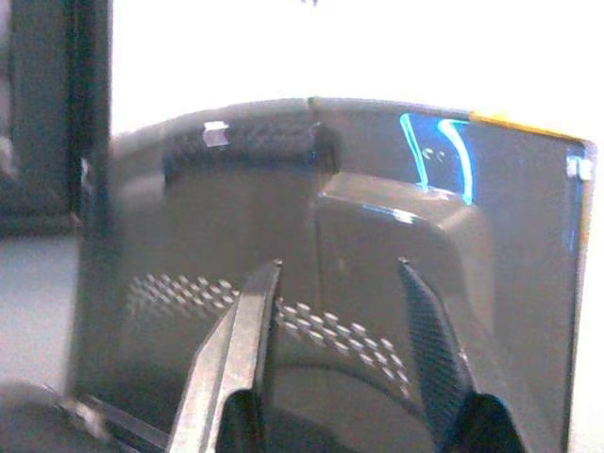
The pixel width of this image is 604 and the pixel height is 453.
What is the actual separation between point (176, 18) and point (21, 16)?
0.225 m

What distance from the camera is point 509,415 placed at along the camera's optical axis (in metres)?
0.065

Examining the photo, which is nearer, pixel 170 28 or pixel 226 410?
pixel 226 410

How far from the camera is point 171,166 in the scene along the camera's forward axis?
13.80 inches

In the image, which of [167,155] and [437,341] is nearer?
[437,341]

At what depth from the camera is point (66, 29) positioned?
0.625 m

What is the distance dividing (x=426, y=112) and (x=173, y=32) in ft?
1.727

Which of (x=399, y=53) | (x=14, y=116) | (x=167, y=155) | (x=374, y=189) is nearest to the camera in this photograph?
(x=374, y=189)

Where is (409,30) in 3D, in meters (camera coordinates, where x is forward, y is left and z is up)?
(0.418, -0.117, 0.211)

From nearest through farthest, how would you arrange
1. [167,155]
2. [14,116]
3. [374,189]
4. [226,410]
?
[226,410] → [374,189] → [167,155] → [14,116]

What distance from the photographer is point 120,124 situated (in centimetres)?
66.4

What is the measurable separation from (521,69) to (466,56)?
0.055 m

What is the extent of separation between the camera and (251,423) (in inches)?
2.71

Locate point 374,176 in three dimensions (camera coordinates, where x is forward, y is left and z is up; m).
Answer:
(0.258, -0.048, 0.031)

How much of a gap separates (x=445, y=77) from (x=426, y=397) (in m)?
0.382

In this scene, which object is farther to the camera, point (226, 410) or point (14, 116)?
point (14, 116)

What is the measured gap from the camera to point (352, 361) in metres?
0.273

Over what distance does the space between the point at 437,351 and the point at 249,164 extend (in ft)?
0.790

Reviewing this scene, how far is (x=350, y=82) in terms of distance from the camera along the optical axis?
454mm

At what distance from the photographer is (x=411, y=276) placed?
0.339 ft

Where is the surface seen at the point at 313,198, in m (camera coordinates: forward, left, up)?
(0.280, -0.008, 0.017)

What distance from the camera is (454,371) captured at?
0.073m
